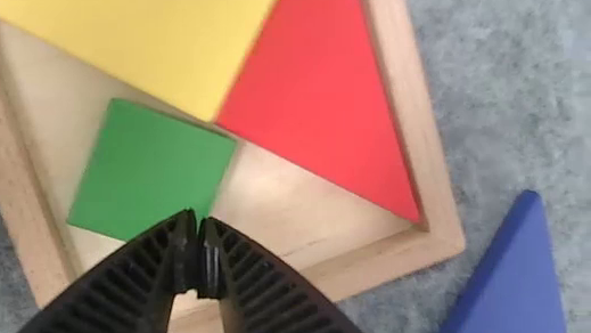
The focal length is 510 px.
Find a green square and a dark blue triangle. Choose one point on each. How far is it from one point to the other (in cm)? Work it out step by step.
Green square: at (153, 170), depth ≈ 13.7 cm
Dark blue triangle: at (500, 295), depth ≈ 16.1 cm
Difference across the image ≈ 11.2 cm
Depth difference = 16.1 - 13.7 = 2.4 cm
Distance = √(difference across the image² + depth difference²) = √(11.2² + 2.4²) = 11.5 cm
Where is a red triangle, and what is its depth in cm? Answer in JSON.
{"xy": [318, 89], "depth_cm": 14.5}
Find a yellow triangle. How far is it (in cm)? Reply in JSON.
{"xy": [157, 0], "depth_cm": 13.4}
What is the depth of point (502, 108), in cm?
16.5
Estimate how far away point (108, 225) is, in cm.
13.7
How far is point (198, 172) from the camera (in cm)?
14.0
